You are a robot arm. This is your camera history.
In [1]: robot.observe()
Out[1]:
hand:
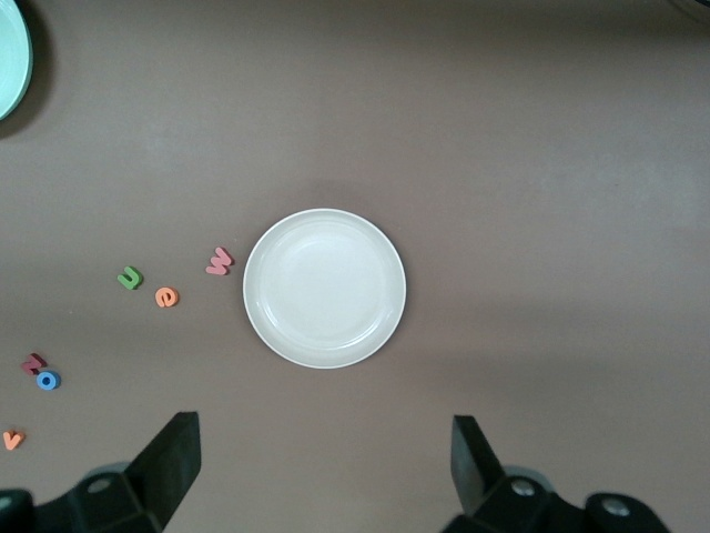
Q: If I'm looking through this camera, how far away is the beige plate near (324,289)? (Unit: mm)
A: The beige plate near (324,289) sits about 544mm away.
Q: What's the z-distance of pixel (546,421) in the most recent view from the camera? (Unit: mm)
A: Looks like 573mm.
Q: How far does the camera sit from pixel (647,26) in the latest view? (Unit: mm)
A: 507mm.
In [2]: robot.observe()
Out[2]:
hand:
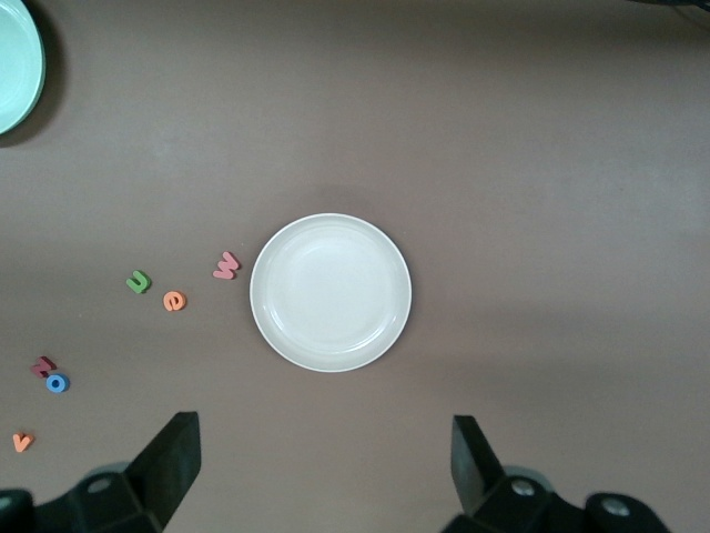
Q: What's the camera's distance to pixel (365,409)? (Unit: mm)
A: Pixel (365,409) sits about 577mm away.
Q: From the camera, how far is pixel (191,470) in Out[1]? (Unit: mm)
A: 141mm or so.
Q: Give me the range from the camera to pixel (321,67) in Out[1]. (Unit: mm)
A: About 518mm from the camera.
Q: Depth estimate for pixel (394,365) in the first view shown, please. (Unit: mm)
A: Approximately 566mm.
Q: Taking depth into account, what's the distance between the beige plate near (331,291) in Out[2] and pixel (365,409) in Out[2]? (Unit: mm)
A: About 168mm.
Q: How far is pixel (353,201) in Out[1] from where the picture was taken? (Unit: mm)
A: Depth: 539mm.
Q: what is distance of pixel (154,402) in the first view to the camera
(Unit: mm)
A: Maybe 579mm.
